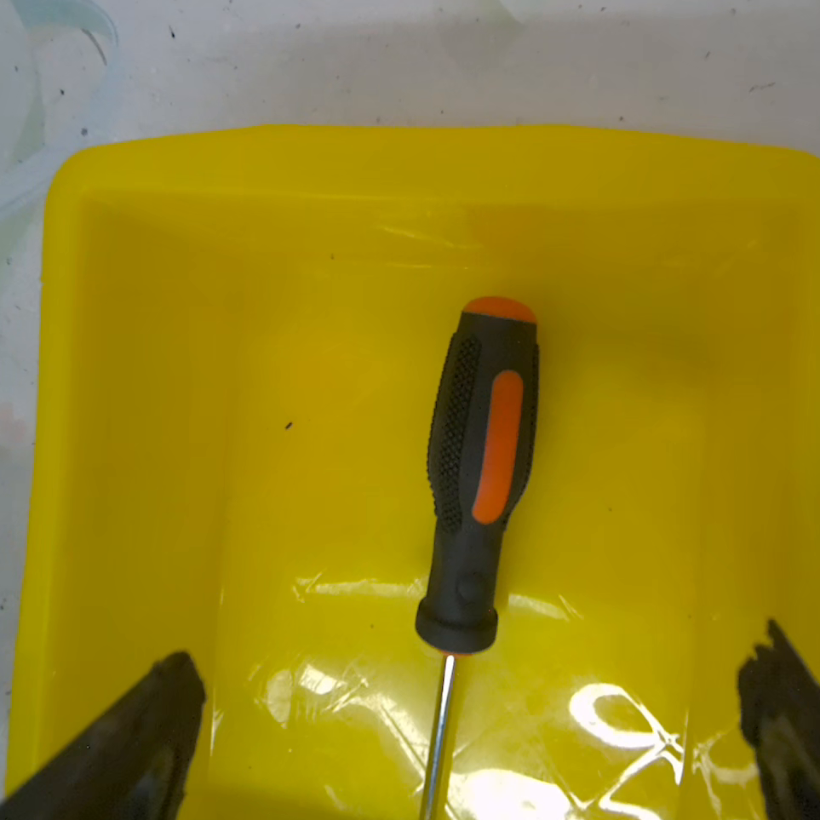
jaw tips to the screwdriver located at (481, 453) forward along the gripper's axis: 2.8 in
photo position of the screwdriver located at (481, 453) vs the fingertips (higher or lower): higher
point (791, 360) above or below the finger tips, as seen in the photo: above
